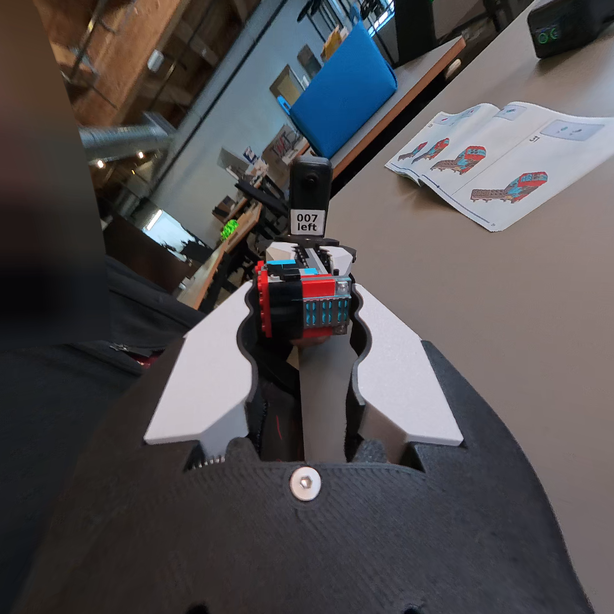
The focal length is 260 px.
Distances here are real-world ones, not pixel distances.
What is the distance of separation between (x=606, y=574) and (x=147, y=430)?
0.623 ft

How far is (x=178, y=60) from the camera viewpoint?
15.260 ft

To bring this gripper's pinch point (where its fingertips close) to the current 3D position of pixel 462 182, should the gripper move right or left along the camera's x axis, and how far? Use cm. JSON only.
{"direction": "right", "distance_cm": 19.4}

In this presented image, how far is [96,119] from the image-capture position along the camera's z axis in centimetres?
378.2

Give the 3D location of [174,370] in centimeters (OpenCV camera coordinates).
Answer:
(-4.0, 1.9, 7.8)

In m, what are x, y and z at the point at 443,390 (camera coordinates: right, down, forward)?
(0.040, 0.024, 0.075)

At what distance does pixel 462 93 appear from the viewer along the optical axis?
48.6cm

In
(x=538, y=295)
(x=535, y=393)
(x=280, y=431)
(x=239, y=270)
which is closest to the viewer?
(x=535, y=393)

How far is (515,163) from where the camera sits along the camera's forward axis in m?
0.281

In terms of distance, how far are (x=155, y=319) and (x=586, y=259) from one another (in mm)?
411

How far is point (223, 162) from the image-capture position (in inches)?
149.35

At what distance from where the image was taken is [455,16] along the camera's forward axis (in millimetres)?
2797

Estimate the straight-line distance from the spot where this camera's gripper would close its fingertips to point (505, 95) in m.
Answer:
0.471

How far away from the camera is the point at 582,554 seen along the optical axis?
0.115m

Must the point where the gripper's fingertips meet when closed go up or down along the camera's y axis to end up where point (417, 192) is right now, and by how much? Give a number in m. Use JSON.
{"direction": "up", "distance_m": 0.160}

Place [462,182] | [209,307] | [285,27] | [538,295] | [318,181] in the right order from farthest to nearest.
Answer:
[285,27]
[209,307]
[462,182]
[318,181]
[538,295]

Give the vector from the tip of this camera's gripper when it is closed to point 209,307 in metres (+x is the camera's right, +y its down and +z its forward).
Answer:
(-0.649, 0.016, 1.573)

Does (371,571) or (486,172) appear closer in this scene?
(371,571)

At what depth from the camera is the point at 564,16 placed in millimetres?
309

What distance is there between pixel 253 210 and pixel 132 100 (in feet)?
9.731

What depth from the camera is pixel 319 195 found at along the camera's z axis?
28.0 centimetres

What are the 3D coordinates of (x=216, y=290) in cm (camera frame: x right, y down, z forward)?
(-67.5, -12.5, 192.4)

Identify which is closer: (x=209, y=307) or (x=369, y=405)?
(x=369, y=405)

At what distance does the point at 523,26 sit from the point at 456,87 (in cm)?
12.2

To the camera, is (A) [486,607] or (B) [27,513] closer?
(A) [486,607]

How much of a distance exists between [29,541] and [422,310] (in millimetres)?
335

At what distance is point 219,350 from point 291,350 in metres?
0.306
